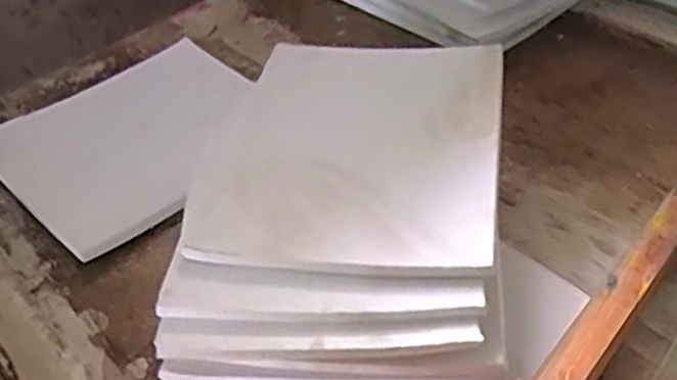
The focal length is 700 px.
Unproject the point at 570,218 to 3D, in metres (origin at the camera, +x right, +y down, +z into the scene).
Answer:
(0.206, 0.025, 0.627)

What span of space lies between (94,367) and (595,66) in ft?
1.999

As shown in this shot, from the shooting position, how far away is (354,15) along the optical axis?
0.930 m

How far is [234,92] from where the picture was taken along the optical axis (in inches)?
25.77

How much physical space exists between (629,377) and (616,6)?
551mm

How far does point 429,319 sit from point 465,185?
115 mm

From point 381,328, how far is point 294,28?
553 mm

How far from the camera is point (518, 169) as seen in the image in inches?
26.40

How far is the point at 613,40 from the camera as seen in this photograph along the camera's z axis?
0.838 metres

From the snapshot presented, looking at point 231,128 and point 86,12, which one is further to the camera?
point 86,12

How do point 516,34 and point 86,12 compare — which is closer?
point 516,34

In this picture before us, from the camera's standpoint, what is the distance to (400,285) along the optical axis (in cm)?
46.9

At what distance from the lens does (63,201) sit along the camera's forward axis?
0.662m

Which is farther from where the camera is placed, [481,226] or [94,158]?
[94,158]

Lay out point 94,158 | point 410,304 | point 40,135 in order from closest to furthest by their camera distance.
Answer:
point 410,304 → point 94,158 → point 40,135

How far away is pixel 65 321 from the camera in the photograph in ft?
1.900

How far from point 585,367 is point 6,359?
437mm

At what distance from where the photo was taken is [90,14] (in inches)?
47.98

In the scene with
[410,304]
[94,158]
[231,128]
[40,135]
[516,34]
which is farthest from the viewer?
[516,34]

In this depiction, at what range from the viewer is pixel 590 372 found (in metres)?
0.453

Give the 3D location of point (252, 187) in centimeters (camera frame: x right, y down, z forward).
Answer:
(-6.7, -0.2, 54.5)

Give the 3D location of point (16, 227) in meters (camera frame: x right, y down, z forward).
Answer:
(-0.306, 0.036, 0.670)

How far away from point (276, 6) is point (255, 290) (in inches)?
22.29
